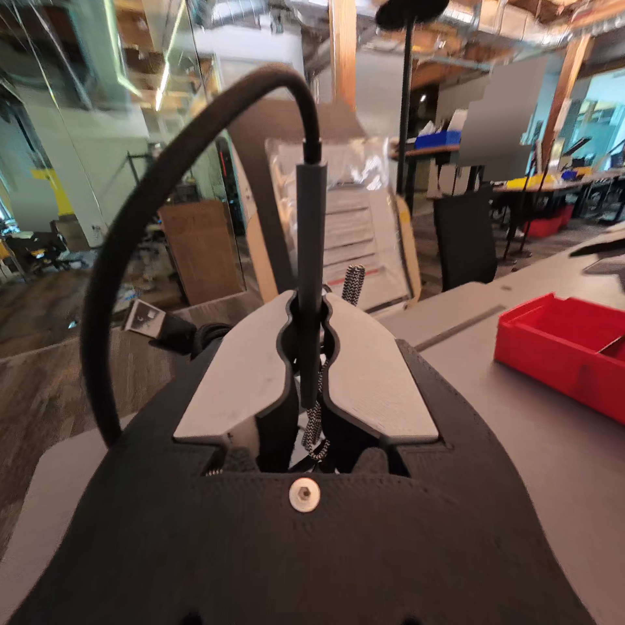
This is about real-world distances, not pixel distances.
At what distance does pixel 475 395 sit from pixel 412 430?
52.0 centimetres

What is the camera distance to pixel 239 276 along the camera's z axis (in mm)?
2861

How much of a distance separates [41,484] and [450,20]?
5.325m

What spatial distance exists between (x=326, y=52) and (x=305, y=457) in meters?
4.623

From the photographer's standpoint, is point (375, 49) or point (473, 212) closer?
point (473, 212)

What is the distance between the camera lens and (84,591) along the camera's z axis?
1.55 inches

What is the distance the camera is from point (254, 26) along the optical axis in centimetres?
305.3

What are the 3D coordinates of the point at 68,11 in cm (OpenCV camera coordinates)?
(-278.6, -343.6, 299.0)

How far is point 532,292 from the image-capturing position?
91.4 centimetres

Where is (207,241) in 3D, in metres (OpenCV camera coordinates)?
(-1.009, -0.682, 2.528)

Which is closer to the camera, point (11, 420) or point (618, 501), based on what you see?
point (618, 501)

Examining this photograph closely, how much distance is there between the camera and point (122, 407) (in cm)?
151.0

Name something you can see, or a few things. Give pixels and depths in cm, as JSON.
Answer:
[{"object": "slim dark grey hub", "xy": [311, 236], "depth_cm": 9.3}, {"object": "red bin", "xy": [561, 348], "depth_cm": 44.9}, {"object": "silver USB plug", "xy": [144, 320], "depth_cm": 25.0}]

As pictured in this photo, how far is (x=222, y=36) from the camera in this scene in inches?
116.31

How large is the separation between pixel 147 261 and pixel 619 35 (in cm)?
799.6

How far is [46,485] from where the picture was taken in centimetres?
38.8

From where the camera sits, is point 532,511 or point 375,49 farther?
point 375,49

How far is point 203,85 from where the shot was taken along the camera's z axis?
131.68 inches
